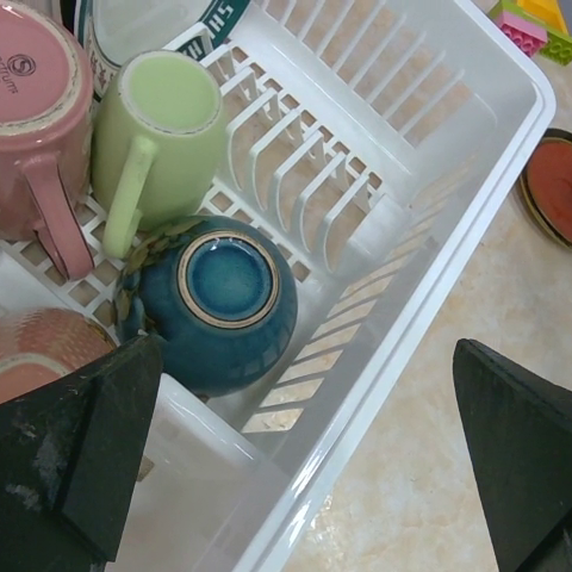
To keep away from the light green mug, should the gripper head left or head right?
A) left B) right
B
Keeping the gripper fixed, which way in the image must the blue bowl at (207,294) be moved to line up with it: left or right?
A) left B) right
B
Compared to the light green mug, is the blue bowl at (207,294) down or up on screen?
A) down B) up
A
